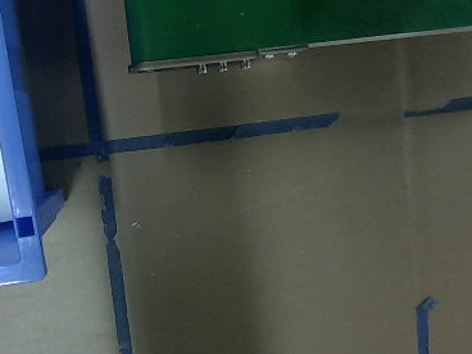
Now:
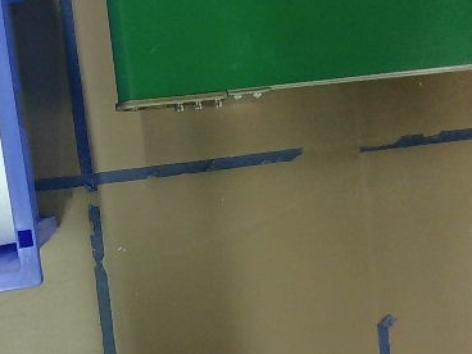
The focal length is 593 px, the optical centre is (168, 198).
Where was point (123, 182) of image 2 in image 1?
[138, 151]
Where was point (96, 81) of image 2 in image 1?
[106, 36]
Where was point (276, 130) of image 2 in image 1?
[310, 91]
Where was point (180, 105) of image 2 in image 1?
[202, 67]
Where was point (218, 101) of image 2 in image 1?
[246, 62]
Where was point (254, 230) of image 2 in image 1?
[282, 204]
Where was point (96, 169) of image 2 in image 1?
[107, 137]
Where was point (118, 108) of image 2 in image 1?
[131, 70]
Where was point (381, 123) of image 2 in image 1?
[429, 84]
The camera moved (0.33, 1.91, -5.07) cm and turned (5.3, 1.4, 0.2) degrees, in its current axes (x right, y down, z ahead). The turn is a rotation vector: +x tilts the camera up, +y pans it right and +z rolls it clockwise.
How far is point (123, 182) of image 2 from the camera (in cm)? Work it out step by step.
Same point in image 1: (138, 151)
Lens distortion: small
With the camera's turn undone = (138, 151) rotated by (-5.3, -1.4, -0.2) degrees = (123, 206)
Disparity in y = 206 − 182 = 24 px
Pixels from centre = 206 − 198 = 8 px
Depth = (focal length × move down − pixels from centre × move ahead) / disparity = (593 × 1.91 − 8 × (-5.07)) / 24 = (1132.63 − (-40.56)) / 24 = 1173.19 / 24 = 48.9 cm
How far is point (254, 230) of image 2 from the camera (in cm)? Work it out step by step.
Same point in image 1: (282, 204)
Lens distortion: small
With the camera's turn undone = (282, 204) rotated by (-5.3, -1.4, -0.2) degrees = (268, 259)
Disparity in y = 259 − 230 = 29 px
Pixels from centre = 259 − 198 = 61 px
Depth = (focal length × move down − pixels from centre × move ahead) / disparity = (593 × 1.91 − 61 × (-5.07)) / 29 = (1132.63 − (-309.27)) / 29 = 1441.9 / 29 = 49.7 cm
